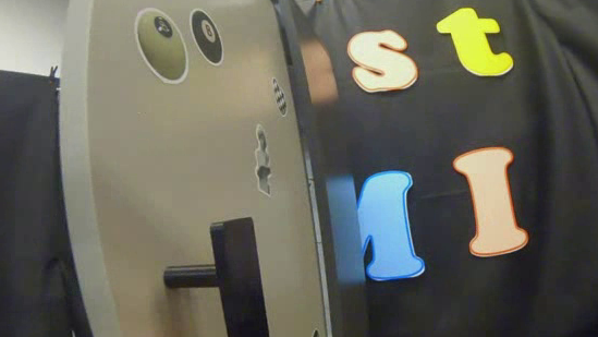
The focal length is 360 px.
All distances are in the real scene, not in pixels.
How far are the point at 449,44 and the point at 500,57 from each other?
0.159 meters

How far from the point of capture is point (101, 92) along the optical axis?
108mm

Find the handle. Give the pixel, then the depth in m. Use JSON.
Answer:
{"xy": [242, 315], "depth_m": 0.105}

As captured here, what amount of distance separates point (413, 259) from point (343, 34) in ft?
2.438

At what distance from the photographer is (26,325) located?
2.139 feet

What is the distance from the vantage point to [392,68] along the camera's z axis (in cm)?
93.1

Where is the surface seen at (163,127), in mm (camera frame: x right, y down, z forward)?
(-58, -22, 145)

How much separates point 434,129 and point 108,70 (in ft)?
2.865

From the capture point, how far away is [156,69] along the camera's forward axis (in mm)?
147

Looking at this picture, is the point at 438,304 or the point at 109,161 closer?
the point at 109,161

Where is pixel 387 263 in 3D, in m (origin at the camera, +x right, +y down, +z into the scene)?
(0.223, 0.258, 0.815)

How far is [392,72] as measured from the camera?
0.929 m

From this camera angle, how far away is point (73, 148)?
9.9 cm

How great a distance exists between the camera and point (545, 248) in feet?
2.379

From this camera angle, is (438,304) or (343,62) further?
(343,62)

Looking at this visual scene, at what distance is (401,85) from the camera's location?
916 millimetres

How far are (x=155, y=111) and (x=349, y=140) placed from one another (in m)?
0.802

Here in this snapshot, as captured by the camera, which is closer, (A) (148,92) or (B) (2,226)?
(A) (148,92)
